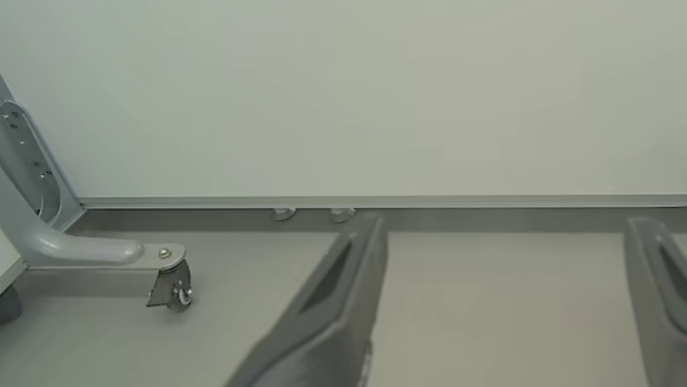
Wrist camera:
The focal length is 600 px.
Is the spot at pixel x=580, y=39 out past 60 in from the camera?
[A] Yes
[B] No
B
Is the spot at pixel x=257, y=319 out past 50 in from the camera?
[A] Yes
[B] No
B
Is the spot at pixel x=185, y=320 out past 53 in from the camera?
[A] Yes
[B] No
B
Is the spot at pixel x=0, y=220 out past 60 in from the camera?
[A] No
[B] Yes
A
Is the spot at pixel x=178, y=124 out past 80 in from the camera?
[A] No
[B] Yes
A
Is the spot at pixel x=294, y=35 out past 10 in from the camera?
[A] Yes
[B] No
A
